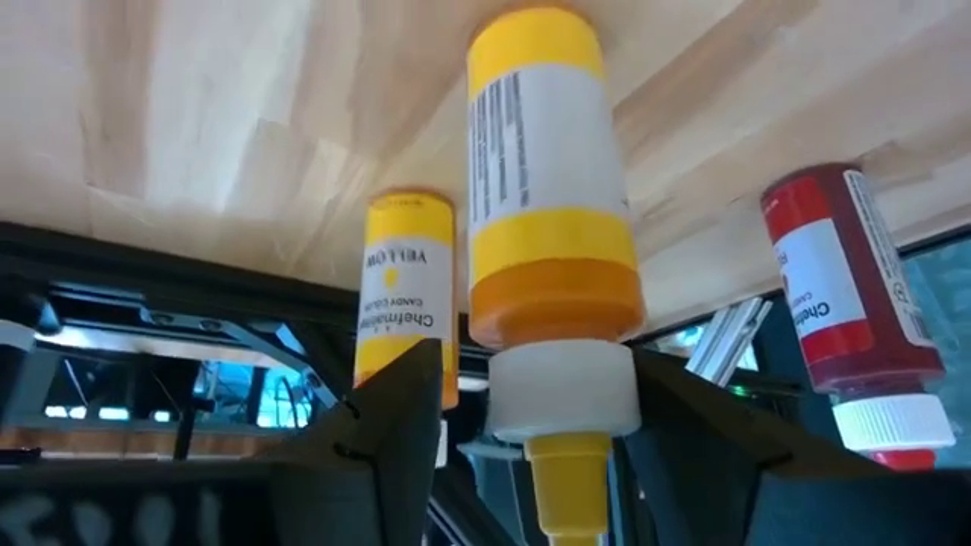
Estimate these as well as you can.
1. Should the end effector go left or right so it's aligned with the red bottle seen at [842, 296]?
right
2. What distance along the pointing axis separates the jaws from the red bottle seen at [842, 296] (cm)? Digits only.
4.8
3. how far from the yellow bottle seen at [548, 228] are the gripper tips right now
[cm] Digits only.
3.5
